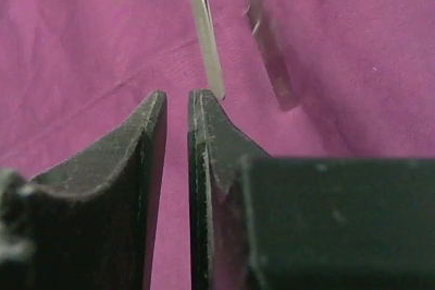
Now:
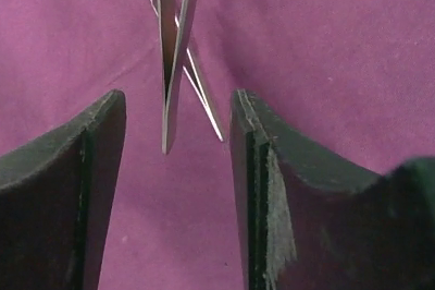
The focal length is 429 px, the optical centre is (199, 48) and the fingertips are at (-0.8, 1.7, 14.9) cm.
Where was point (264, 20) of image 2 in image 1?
[320, 7]
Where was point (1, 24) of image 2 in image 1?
out of view
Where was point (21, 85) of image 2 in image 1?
[102, 45]
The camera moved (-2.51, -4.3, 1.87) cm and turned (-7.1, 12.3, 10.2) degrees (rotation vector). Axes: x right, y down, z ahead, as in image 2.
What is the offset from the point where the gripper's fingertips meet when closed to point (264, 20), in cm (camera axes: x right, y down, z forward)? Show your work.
In image 1: (320, 7)
Lens distortion: small
Corrected for the turn = (320, 7) rotated by (7.1, -12.3, -10.2) degrees = (213, -58)
Disparity in y = -58 - 20 = -78 px
Pixels from centre = -58 - 48 = -106 px
Depth = (focal length * move down - pixels from centre * move ahead) / disparity = (429 * (-4.3) - (-106) * 1.87) / (-78) = (-1844.7 - (-198.22)) / (-78) = -1646.48 / (-78) = 21.1 cm
Right of the camera = (x - centre x) * depth / focal length = (264 - 199) * 21.1 / 429 = 3.2 cm
Down from the camera = (y - centre y) * depth / focal length = (20 - 48) * 21.1 / 429 = -1.4 cm
Offset = (right, down, depth) - fingertips = (3.2, -1.4, 21.1) - (-0.8, 1.7, 14.9) = (4.0, -3.1, 6.2) cm
Between the fingers? no
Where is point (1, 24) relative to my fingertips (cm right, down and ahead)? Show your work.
In image 1: out of view, so can't triangulate
Depth ~ 27.2 cm
Right of the camera = (x - centre x) * depth / focal length = (1 - 199) * 27.2 / 429 = -12.6 cm
Down from the camera = (y - centre y) * depth / focal length = (24 - 48) * 27.2 / 429 = -1.5 cm
Offset = (right, down, depth) - fingertips = (-12.6, -1.5, 27.2) - (-0.8, 1.7, 14.9) = (-11.8, -3.2, 12.3) cm
Between the fingers? no
